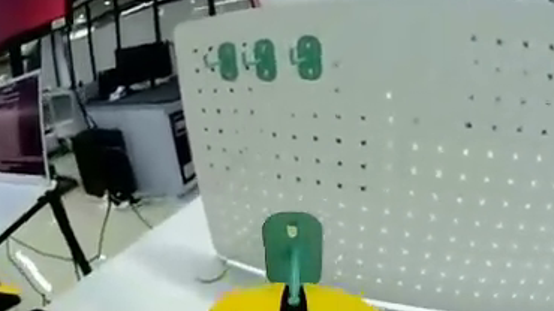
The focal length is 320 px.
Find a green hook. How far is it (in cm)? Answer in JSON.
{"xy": [292, 247], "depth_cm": 12.6}
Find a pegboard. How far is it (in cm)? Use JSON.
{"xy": [454, 172], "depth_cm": 27.7}
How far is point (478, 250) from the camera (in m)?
0.288
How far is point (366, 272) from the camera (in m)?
0.364
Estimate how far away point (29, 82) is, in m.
0.496
